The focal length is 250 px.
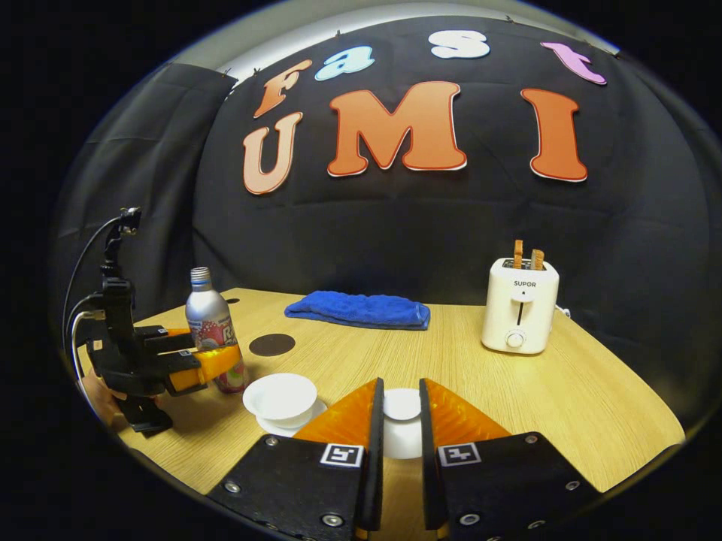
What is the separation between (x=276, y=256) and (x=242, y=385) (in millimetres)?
602

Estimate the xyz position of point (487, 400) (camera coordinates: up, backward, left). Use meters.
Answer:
(-0.193, -0.235, -0.156)

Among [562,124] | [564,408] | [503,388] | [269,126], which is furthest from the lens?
[269,126]

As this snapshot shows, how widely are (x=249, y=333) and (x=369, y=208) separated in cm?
47.5

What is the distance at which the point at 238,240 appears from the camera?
2.979 ft

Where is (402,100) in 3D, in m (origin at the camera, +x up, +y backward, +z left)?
(0.525, -0.489, -0.087)

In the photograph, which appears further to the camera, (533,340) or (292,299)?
(292,299)

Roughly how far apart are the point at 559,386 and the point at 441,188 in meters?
0.529

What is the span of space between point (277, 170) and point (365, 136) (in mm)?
345

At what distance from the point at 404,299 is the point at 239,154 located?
938 mm

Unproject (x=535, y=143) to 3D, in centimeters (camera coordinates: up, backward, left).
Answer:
(34.6, -36.9, -38.5)

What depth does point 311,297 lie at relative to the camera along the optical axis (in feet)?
2.214

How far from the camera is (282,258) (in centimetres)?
81.3

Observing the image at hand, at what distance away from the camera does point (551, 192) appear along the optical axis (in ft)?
1.296

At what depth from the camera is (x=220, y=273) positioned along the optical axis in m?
1.009

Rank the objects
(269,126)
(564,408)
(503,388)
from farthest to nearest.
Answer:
(269,126) → (503,388) → (564,408)

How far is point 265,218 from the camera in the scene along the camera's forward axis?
0.808 meters

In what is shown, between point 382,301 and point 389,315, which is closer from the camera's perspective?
point 389,315

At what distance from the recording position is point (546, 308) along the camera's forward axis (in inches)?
11.46

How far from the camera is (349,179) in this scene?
2.081 feet

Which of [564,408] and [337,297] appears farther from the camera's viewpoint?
[337,297]

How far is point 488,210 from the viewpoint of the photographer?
1.610ft

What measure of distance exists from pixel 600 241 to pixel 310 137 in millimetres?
892
